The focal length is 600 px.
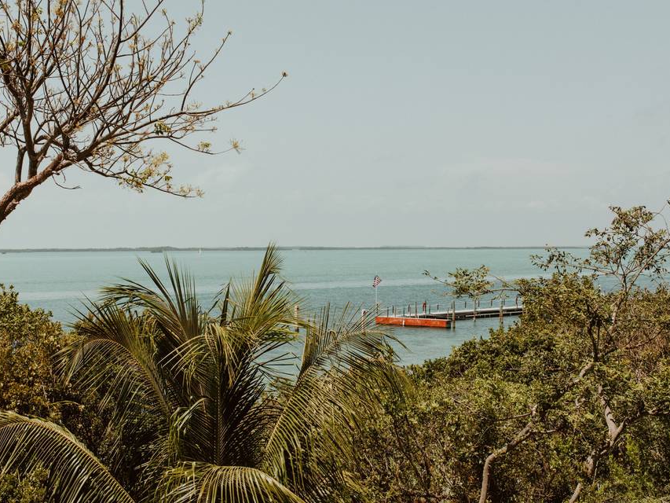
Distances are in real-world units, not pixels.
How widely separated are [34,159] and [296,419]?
3784 millimetres

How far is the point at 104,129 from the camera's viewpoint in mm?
6420

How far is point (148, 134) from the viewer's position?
21.9ft

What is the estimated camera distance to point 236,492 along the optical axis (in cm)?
447

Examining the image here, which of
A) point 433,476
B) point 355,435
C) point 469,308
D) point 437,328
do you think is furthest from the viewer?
point 469,308

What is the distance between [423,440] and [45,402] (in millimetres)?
4614

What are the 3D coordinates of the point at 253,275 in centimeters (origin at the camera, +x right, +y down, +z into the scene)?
(-87, 26, 639)

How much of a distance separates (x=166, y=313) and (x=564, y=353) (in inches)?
187

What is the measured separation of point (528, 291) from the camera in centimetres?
957

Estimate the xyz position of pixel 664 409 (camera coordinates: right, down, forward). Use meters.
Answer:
(3.55, 1.70, 6.47)

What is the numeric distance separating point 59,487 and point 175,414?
145 cm

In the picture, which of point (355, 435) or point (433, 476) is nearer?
point (355, 435)

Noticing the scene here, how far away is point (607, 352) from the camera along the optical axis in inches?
311

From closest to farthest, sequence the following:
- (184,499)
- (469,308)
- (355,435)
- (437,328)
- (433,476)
1. (184,499)
2. (355,435)
3. (433,476)
4. (437,328)
5. (469,308)

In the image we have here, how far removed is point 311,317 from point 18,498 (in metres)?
3.07

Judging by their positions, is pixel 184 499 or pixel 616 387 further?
pixel 616 387

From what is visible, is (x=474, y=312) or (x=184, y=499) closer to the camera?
(x=184, y=499)

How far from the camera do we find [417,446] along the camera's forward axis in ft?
25.7

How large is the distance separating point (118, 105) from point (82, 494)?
395 centimetres

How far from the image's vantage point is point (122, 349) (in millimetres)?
5923

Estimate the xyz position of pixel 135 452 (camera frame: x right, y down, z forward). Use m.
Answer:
(-2.06, 2.08, 6.17)

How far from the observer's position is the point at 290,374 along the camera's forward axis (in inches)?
234

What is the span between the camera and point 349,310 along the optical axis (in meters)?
6.45
